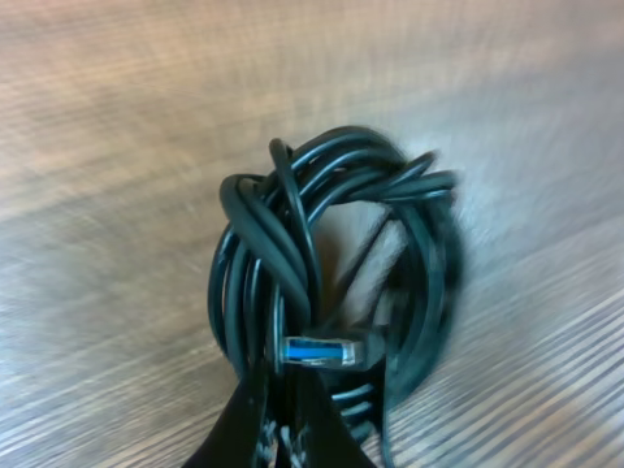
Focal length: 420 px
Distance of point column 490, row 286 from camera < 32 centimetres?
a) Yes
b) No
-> a)
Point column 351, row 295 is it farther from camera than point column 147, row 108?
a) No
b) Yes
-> b)
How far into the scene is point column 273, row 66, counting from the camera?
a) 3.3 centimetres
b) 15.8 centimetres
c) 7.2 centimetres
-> b)
